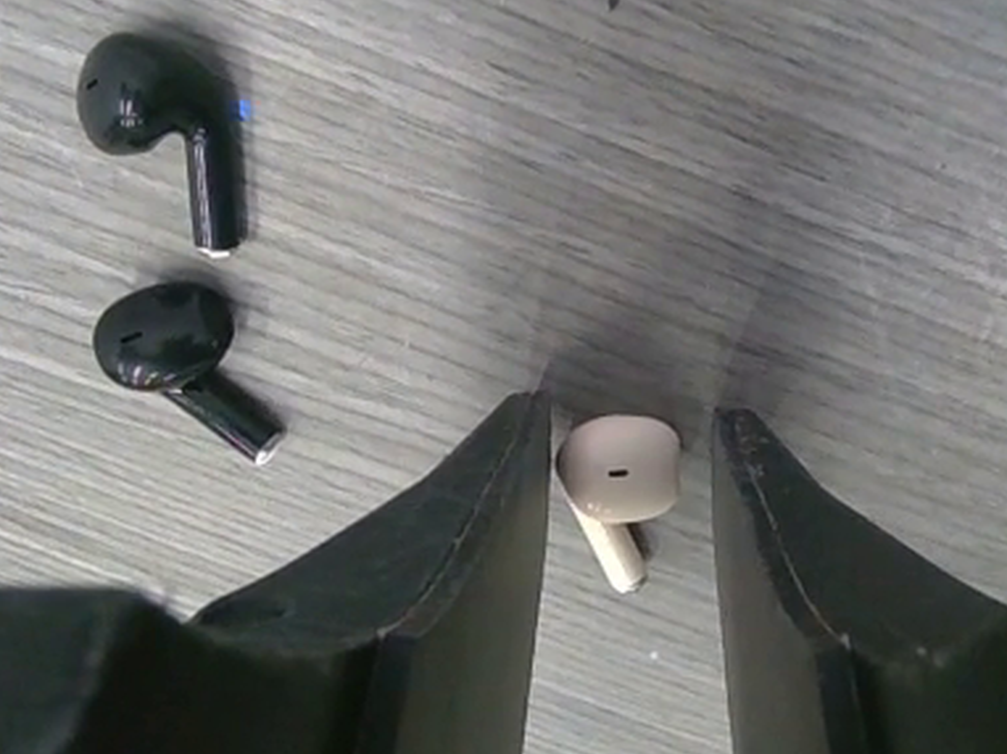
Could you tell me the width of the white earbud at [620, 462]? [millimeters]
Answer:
around 15mm
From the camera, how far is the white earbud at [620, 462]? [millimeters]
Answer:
around 146mm
